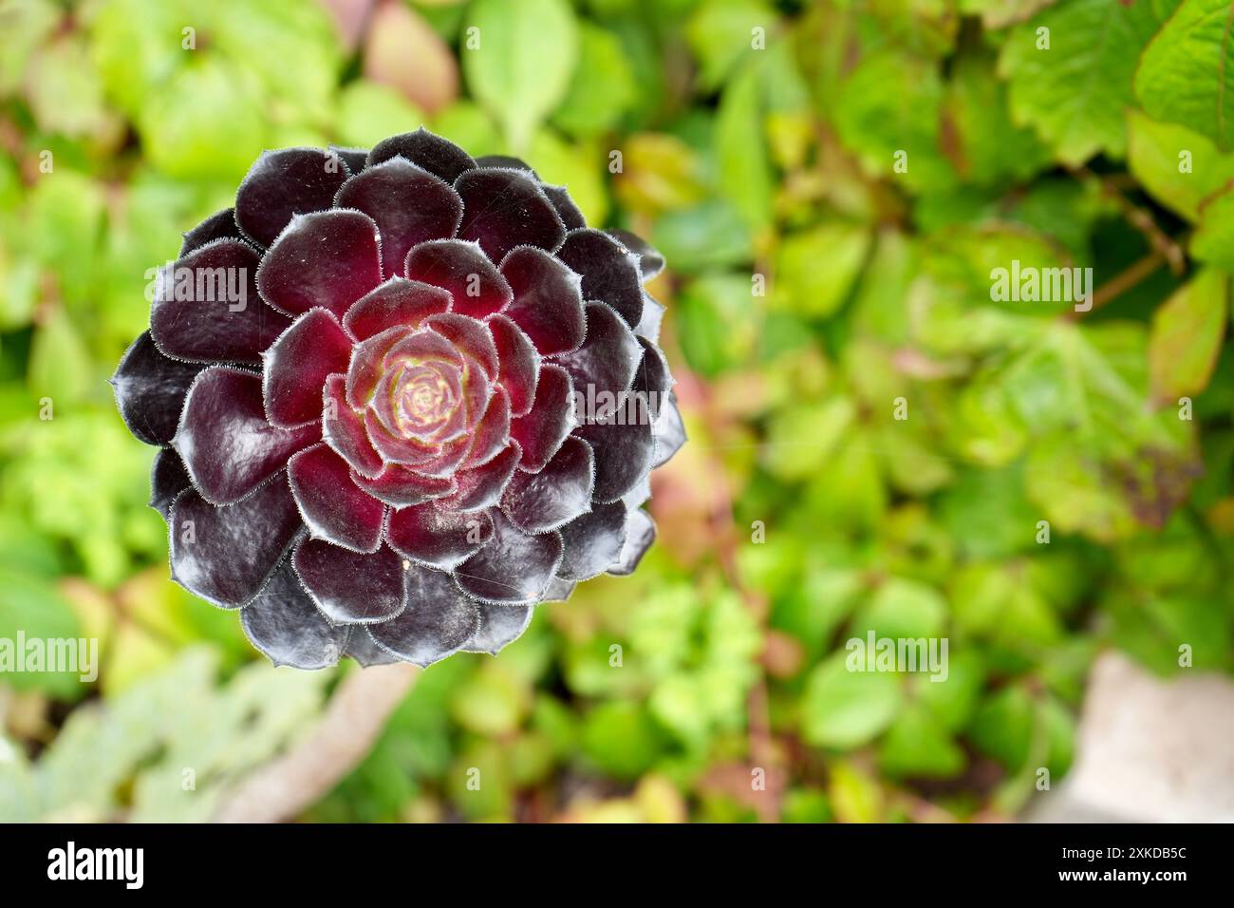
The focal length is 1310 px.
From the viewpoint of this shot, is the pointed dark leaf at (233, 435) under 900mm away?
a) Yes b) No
a) Yes
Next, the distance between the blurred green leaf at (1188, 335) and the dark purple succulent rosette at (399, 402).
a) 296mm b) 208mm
a) 296mm
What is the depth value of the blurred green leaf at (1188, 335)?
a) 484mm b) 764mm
a) 484mm
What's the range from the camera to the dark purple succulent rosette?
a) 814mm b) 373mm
b) 373mm
